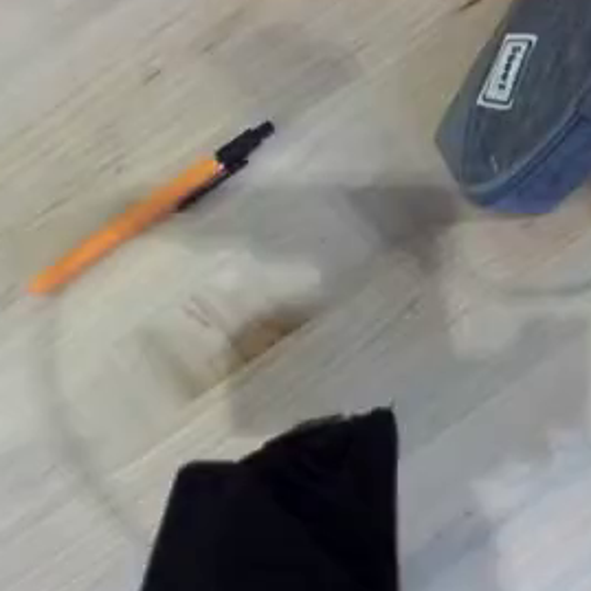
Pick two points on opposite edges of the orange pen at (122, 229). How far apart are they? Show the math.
True size ≈ 14.7 cm
Edge pixels: (31, 291), (272, 130)
Size in pixels = √((272 - 31)² + (291 - 130)²) = 290 px
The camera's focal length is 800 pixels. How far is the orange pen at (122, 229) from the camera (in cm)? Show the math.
Depth = focal length · true size / size in pixels = 800 · 14.7 / 290 = 40.6 cm
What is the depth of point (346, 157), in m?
0.42
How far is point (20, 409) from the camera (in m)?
0.41
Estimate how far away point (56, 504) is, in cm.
41.6
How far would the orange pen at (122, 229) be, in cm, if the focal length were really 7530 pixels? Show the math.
Depth = focal length · true size / size in pixels = 7530 · 14.7 / 290 = 381.7 cm
